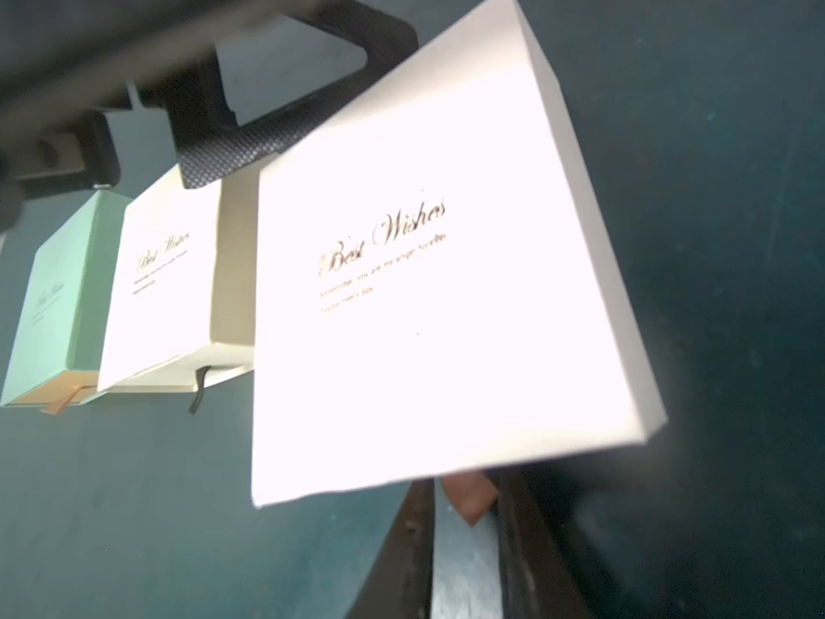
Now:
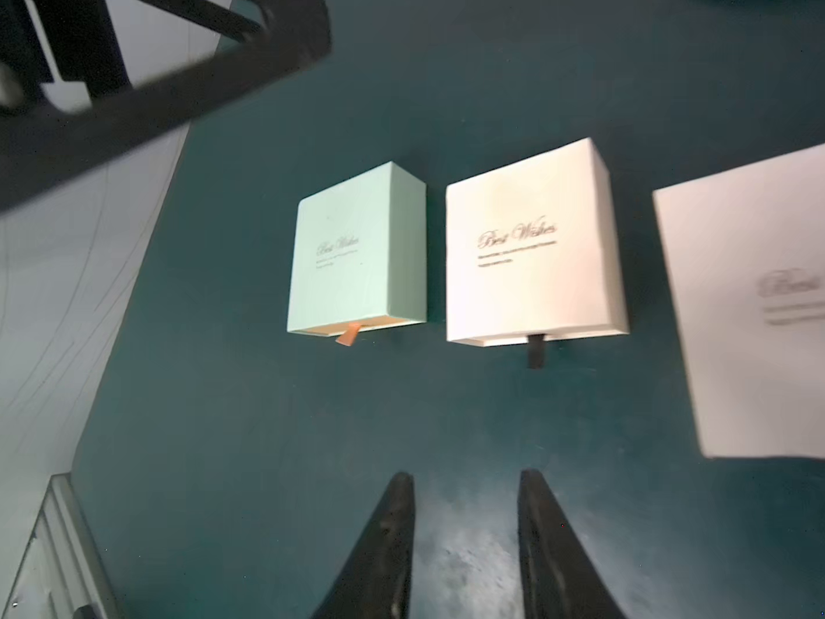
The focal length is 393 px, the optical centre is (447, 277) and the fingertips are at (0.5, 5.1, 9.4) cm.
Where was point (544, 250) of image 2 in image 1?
[178, 262]
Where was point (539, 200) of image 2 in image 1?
[184, 204]
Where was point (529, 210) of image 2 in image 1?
[176, 218]
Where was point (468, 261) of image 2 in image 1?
[126, 290]
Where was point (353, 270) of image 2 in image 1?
[54, 321]
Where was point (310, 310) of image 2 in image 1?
[21, 376]
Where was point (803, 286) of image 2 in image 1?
[352, 256]
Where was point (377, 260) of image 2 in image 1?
[70, 306]
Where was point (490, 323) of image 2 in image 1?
[133, 362]
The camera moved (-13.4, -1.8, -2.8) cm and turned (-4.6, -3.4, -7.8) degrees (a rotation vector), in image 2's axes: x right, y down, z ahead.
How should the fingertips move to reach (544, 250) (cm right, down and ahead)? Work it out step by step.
Match in image 1: (178, 262)
Lens distortion: small
With the camera's turn undone = (178, 262) rotated by (4.6, 3.4, 7.8) degrees = (215, 198)
Disparity in x = 215 - 544 = -329 px
Pixels from centre = 215 - 447 = -232 px
Depth = (focal length * move right - pixels from centre * move ahead) / disparity = (393 * (-13.4) - (-232) * (-2.8)) / (-329) = (-5266.2 - 649.6) / (-329) = -5915.8 / (-329) = 18.0 cm
Right of the camera = (x - centre x) * depth / focal length = (544 - 447) * 18.0 / 393 = 4.4 cm
Down from the camera = (y - centre y) * depth / focal length = (250 - 277) * 18.0 / 393 = -1.2 cm
From the fingertips = (right, down, depth) - fingertips = (4.4, -1.2, 18.0) - (0.5, 5.1, 9.4) = (3.9, -6.3, 8.6) cm
Between the fingers? no
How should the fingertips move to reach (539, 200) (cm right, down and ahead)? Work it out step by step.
Match in image 1: (184, 204)
Lens distortion: small
With the camera's turn undone = (184, 204) rotated by (4.6, 3.4, 7.8) degrees = (225, 141)
Disparity in x = 225 - 539 = -314 px
Pixels from centre = 225 - 447 = -222 px
Depth = (focal length * move right - pixels from centre * move ahead) / disparity = (393 * (-13.4) - (-222) * (-2.8)) / (-314) = (-5266.2 - 621.6) / (-314) = -5887.8 / (-314) = 18.8 cm
Right of the camera ≈ 4.4 cm
Down from the camera ≈ -3.4 cm
From the fingertips = (right, down, depth) - fingertips = (4.4, -3.4, 18.8) - (0.5, 5.1, 9.4) = (3.9, -8.5, 9.4) cm
Between the fingers? no
